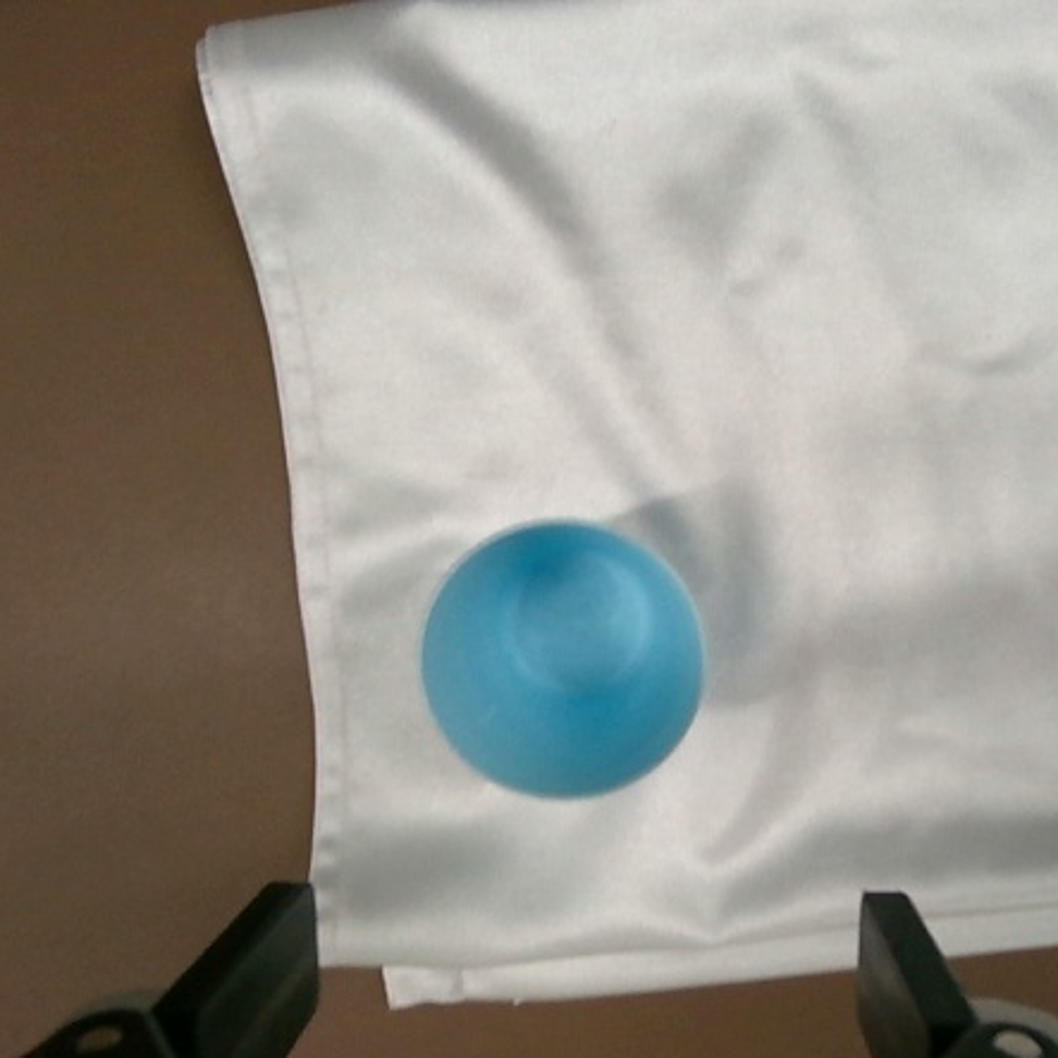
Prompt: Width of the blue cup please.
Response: 0.079 m

